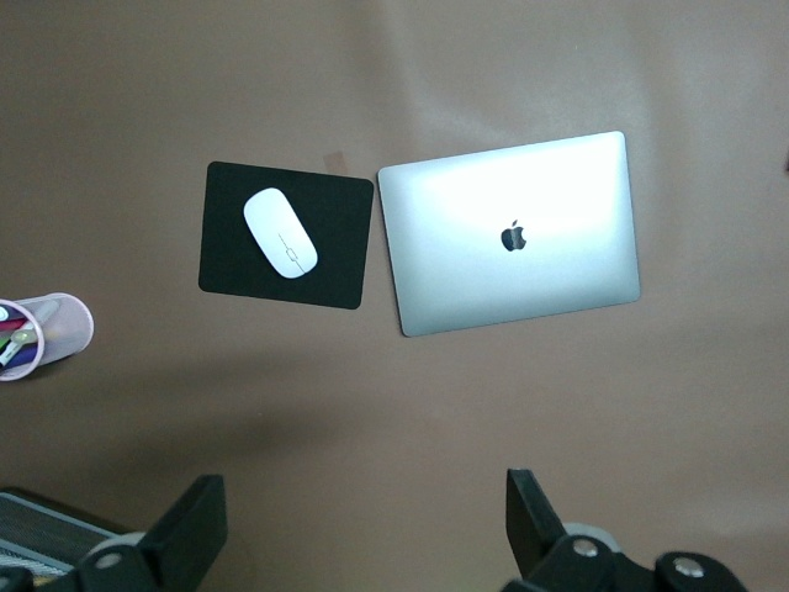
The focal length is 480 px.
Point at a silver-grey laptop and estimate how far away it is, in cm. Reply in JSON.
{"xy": [519, 233], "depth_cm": 58.9}
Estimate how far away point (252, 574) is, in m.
0.647
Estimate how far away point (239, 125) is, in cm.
57.9
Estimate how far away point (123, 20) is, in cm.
56.5
